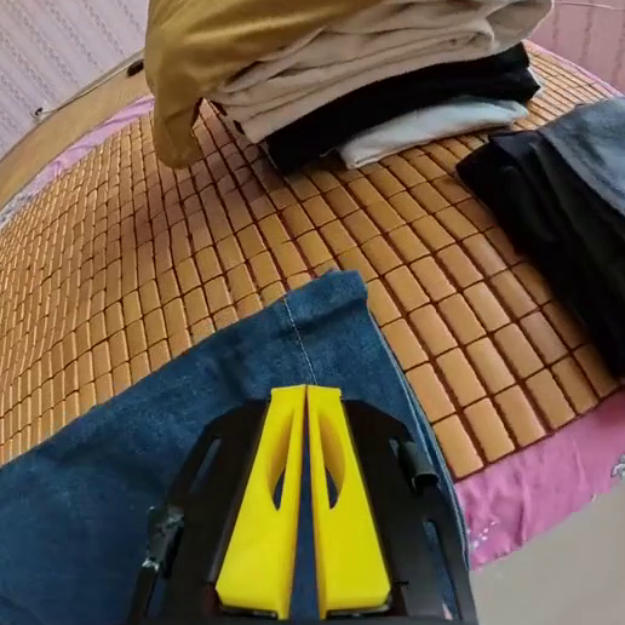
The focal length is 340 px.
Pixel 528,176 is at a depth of 0.227 m.
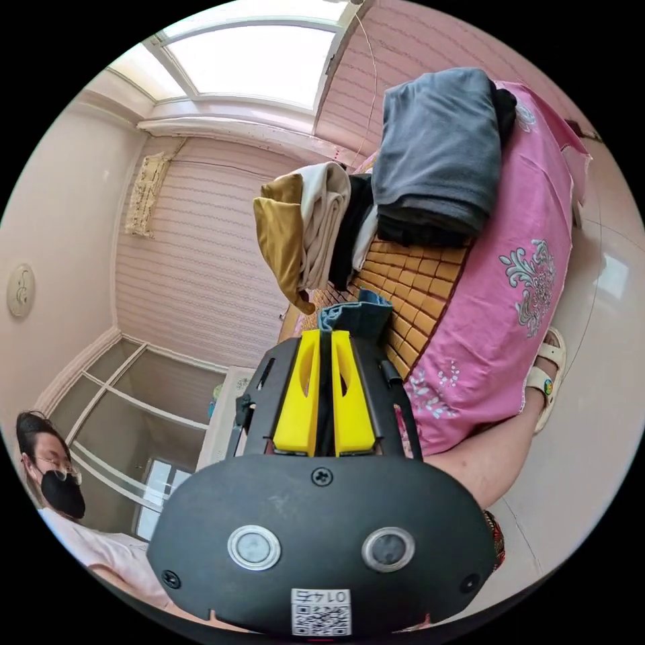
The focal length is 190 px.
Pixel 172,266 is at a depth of 1.510 m.
